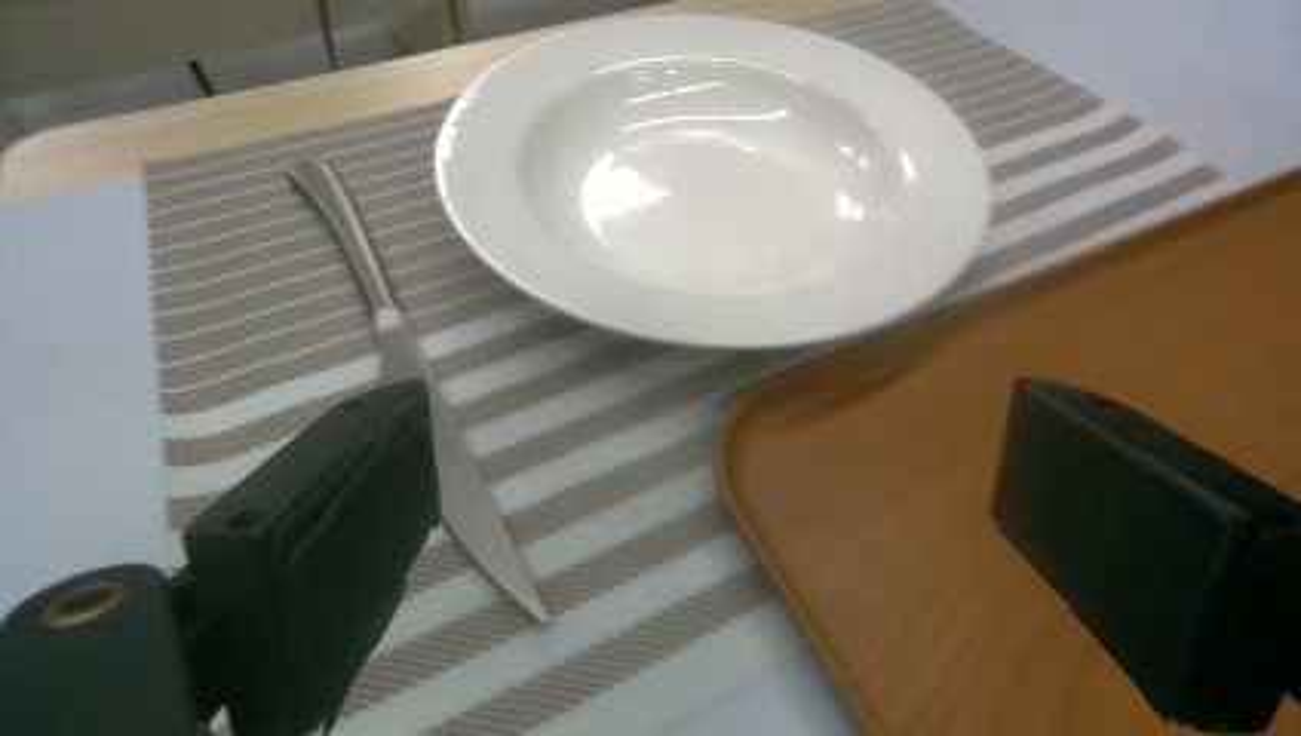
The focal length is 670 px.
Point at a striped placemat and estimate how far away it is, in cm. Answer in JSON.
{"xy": [590, 406], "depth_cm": 22.2}
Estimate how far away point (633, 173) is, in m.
0.290
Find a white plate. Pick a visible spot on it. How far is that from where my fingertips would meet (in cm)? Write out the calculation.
Where the fingertips would meet: pixel (707, 412), depth ≈ 11.4 cm
White plate: pixel (716, 182), depth ≈ 28.9 cm
Ahead = object depth − fingertip depth = 28.9 − 11.4 = 17.5 cm
Right of the fingertips ≈ 1.9 cm
Down from the fingertips ≈ -8.8 cm
Straight-line distance = √(ahead² + right² + down²) = √(17.5² + 1.9² + (-8.8)²) = 19.7 cm
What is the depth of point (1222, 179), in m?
0.315
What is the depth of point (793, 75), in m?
0.308
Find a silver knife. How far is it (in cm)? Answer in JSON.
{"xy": [470, 513], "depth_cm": 19.5}
